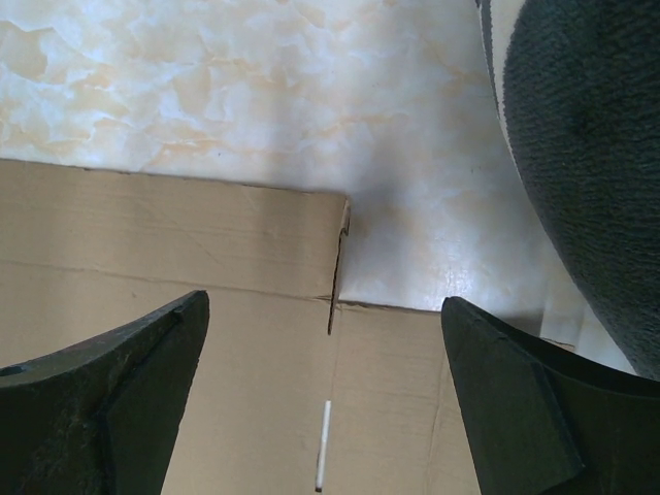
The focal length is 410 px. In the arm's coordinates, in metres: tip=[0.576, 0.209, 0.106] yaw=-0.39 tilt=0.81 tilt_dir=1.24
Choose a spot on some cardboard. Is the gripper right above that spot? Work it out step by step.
Cardboard: pixel (101, 248)
Going straight down, the gripper lands at: (330, 278)
Offset right in the picture ~ -0.133 m
Offset up in the picture ~ 0.017 m
Picture right, in the arm's axes = (cos(yaw), sin(yaw)) = (cos(-0.39), sin(-0.39)) = (0.925, -0.380)
Picture up, in the arm's axes = (-sin(yaw), cos(yaw)) = (0.380, 0.925)
Move = offset right * picture right + offset up * picture up = -0.133 * (0.925, -0.380) + 0.017 * (0.380, 0.925) = (-0.117, 0.066) m
Goal = tip + move = (0.576, 0.209) + (-0.117, 0.066) = (0.459, 0.275) m
Distance to move = sqrt((-0.117)**2 + 0.066**2) = 0.134 m
Lined up (within 0.02 m)? 0.134 >= 0.02, so no
